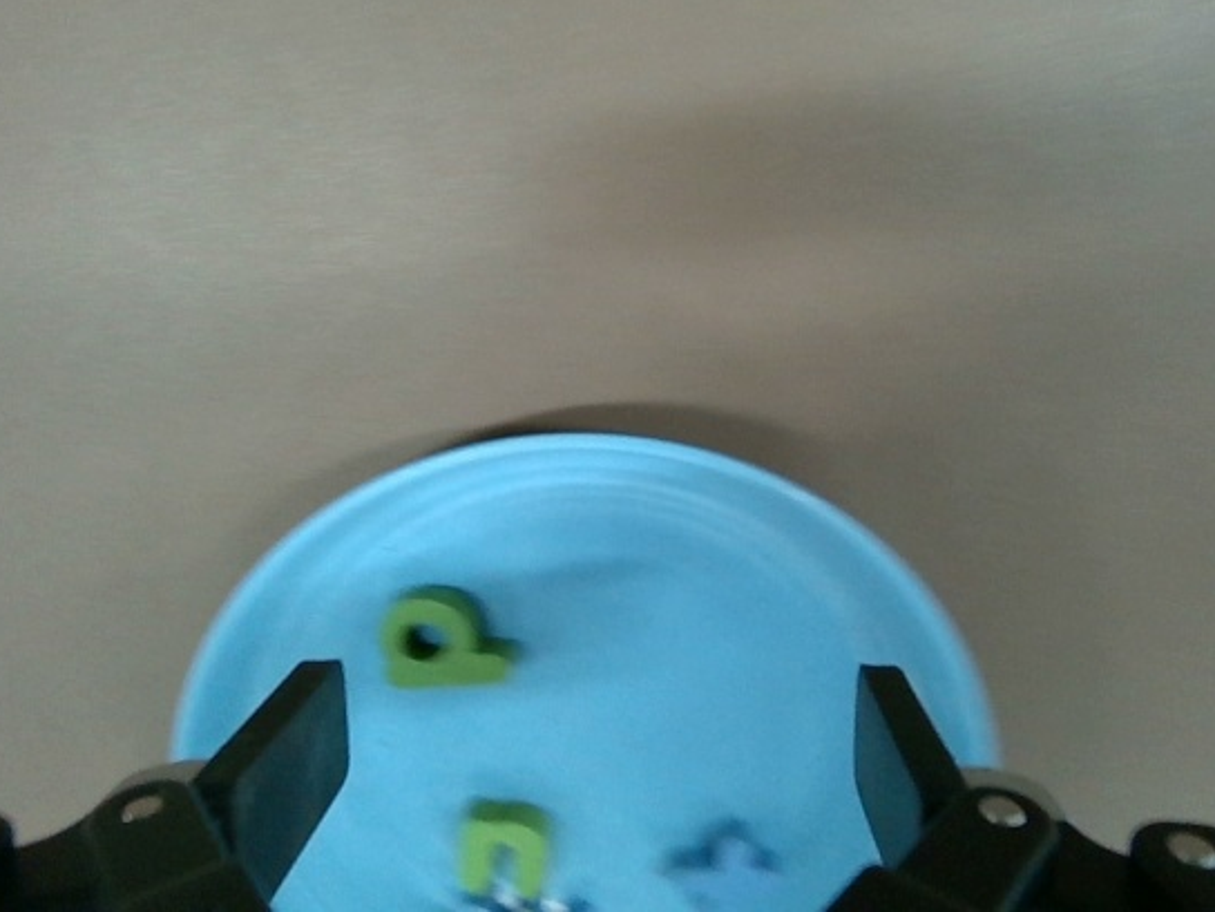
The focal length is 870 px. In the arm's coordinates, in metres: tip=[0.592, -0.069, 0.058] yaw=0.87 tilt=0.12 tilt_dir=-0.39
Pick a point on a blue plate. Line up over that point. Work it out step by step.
Blue plate: at (671, 535)
Spot straight below the gripper: (605, 584)
Offset right in the picture: about 0.017 m
Offset up in the picture: about 0.013 m
Picture right, in the arm's axes = (cos(yaw), sin(yaw)) = (cos(0.87), sin(0.87)) = (0.645, 0.764)
Picture up, in the arm's axes = (-sin(yaw), cos(yaw)) = (-0.764, 0.645)
Move = offset right * picture right + offset up * picture up = 0.017 * (0.645, 0.764) + 0.013 * (-0.764, 0.645) = (0.001, 0.021) m
New position = tip + move = (0.592, -0.069) + (0.001, 0.021) = (0.593, -0.048) m
Distance to move = sqrt(0.001^2 + 0.021^2) = 0.021 m
Lined up before moving (within 0.02 m)? 0.021 >= 0.02, so no
